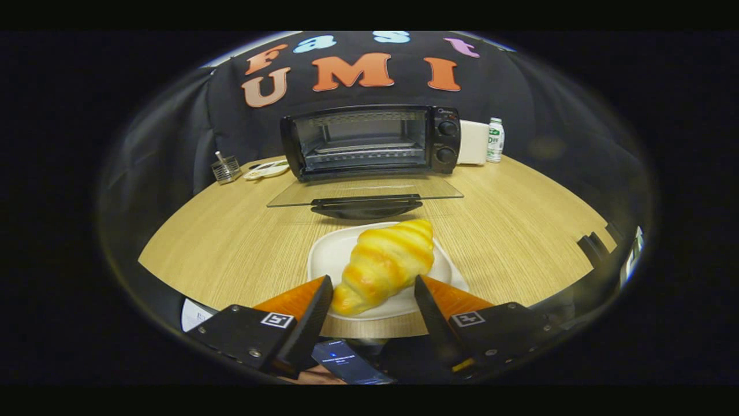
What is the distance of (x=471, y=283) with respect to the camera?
0.483 feet

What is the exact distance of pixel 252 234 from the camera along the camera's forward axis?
0.24 meters

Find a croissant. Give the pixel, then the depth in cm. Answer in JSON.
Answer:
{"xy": [386, 265], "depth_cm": 13.0}

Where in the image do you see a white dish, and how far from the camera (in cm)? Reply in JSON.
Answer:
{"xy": [267, 169], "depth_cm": 54.0}

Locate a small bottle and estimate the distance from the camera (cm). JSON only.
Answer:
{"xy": [495, 140], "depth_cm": 42.8}

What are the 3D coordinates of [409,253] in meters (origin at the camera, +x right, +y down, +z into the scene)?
(0.027, 0.038, 0.142)

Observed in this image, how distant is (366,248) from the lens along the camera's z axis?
143 millimetres

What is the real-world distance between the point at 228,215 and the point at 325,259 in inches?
11.40

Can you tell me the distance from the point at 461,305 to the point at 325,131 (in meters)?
0.60

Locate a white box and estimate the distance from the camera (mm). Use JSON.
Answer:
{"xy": [473, 142], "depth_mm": 388}

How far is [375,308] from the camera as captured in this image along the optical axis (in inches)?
5.26

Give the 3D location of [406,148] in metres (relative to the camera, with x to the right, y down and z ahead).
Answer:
(0.068, -0.155, 0.374)

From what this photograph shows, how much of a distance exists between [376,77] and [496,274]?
2.970ft

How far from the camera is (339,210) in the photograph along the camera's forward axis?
244mm

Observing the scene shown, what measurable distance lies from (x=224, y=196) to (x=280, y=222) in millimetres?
333

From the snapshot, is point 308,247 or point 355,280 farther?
point 308,247

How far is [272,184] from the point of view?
0.43m

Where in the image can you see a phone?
[349,361]

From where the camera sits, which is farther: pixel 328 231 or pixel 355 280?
pixel 328 231

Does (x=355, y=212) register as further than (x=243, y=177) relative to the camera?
No

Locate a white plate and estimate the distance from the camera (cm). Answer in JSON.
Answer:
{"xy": [329, 255], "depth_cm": 19.6}

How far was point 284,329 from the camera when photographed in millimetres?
58

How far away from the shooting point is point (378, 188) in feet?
1.16
